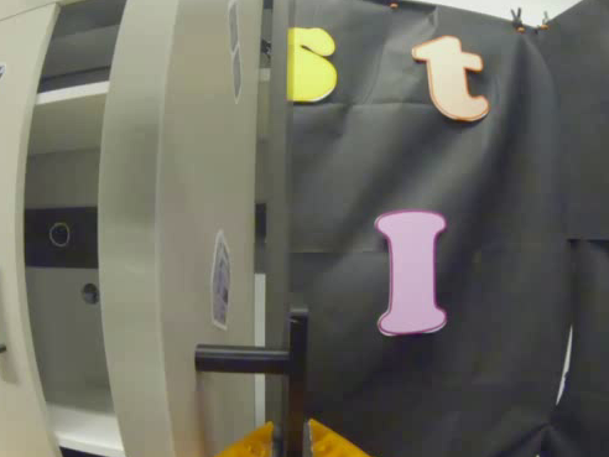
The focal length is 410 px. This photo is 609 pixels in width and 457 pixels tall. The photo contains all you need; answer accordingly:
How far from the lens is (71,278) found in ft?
2.209

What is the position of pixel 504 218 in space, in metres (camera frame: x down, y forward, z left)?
(-0.039, 0.897, -0.493)

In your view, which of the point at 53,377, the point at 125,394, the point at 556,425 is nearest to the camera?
the point at 125,394

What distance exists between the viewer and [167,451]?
88 millimetres

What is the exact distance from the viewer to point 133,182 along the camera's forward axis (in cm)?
9.1

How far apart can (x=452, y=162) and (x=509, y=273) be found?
0.333m

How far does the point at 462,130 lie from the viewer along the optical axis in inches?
35.84

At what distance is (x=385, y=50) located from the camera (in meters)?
0.933

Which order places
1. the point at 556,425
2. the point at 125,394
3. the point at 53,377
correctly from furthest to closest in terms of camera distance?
the point at 556,425
the point at 53,377
the point at 125,394

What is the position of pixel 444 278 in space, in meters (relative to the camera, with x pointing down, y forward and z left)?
(0.124, 0.875, -0.327)

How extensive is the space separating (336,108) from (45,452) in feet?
3.048

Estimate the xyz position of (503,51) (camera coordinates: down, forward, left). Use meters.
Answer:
(-0.593, 0.938, -0.568)

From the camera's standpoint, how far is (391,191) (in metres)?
0.889

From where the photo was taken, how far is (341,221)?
87.2 cm

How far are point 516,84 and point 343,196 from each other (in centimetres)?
63.1

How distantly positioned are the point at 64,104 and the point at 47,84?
16.01 inches

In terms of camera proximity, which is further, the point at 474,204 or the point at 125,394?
the point at 474,204

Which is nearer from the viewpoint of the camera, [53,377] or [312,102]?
[53,377]

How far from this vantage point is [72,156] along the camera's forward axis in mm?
665

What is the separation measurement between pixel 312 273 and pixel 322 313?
10.6 centimetres

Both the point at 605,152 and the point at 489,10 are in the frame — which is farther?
the point at 489,10

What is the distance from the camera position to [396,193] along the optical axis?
891 millimetres

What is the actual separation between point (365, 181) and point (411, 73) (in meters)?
0.359
